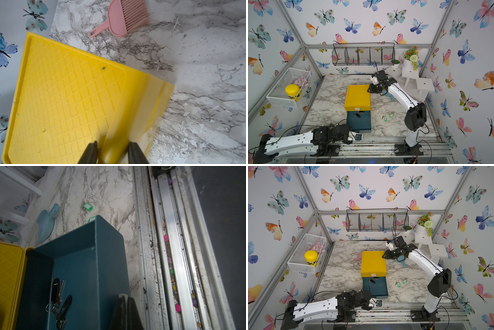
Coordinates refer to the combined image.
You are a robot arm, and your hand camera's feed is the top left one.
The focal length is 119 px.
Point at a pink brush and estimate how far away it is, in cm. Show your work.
Location: (124, 14)
Endpoints: (93, 37), (145, 0)
Span in the image = sqrt((145 - 93)^2 + (37 - 0)^2) = 64 px
Real span ≈ 18.1 cm
Depth = focal length * real span / span in the image = 119 * 18.1 / 64 = 33.7 cm
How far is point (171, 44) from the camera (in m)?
0.27
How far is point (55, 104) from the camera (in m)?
0.13
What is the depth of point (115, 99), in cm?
9.0
